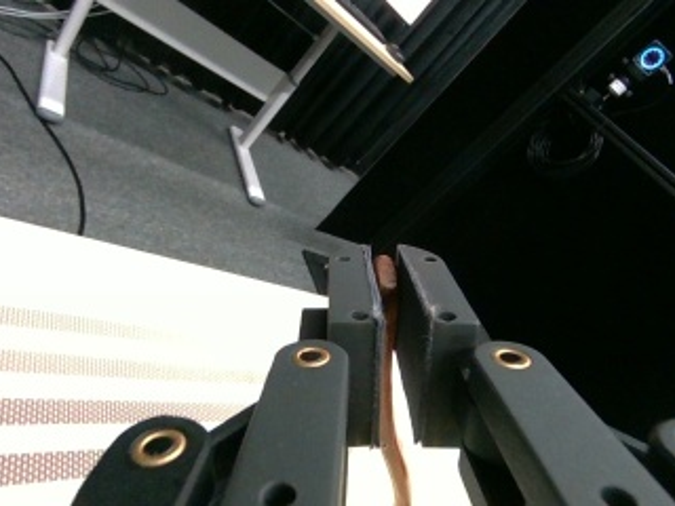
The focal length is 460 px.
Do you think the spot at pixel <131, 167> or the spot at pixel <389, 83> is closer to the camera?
spot at pixel <131, 167>
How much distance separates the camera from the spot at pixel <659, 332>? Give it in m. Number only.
1.15
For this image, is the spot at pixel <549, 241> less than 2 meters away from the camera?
Yes.
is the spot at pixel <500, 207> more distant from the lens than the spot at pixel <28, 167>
Yes.
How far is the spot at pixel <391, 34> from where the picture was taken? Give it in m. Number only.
2.08
